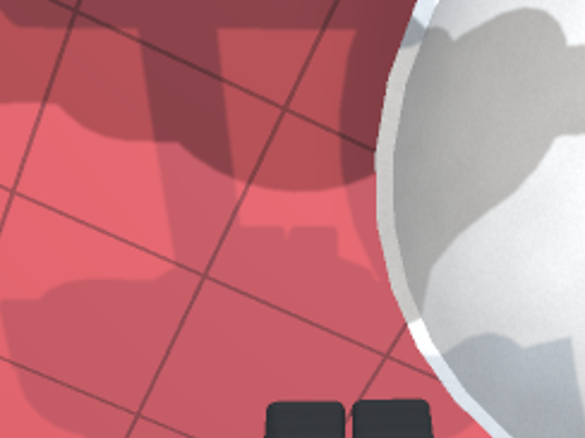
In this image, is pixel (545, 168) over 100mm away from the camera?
Yes
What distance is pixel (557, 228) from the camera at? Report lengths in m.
It's 0.215m away.
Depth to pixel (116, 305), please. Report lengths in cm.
Somewhere near 25.6cm.
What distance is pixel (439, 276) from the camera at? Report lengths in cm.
Pixel (439, 276) sits about 19.4cm away.
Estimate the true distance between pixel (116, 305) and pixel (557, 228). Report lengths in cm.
I'd say 11.1cm.
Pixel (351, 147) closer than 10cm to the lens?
No
